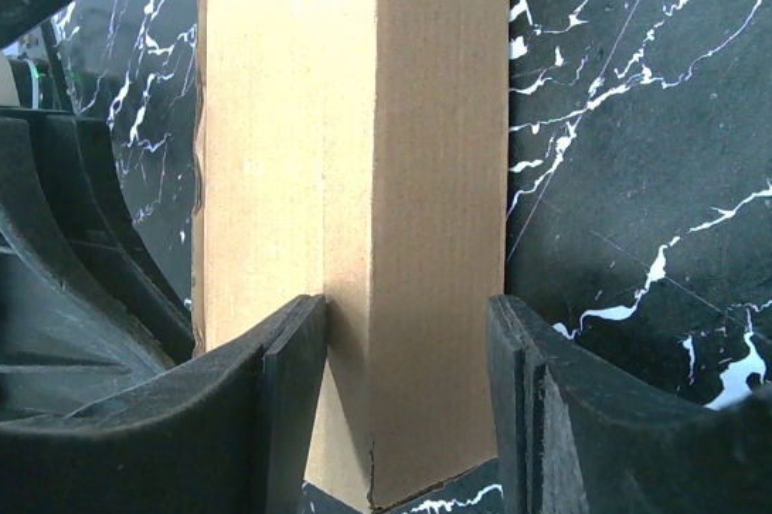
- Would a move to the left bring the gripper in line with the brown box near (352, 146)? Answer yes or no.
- yes
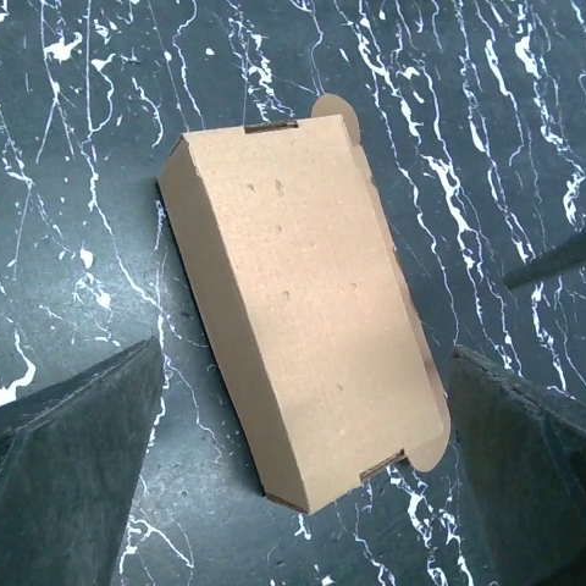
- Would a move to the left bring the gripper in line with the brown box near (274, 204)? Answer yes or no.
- yes
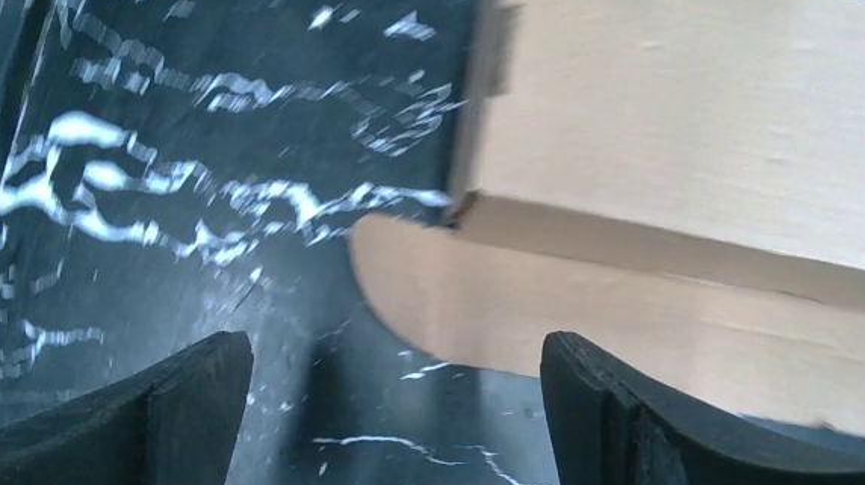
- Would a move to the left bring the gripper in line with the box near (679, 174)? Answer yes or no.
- no
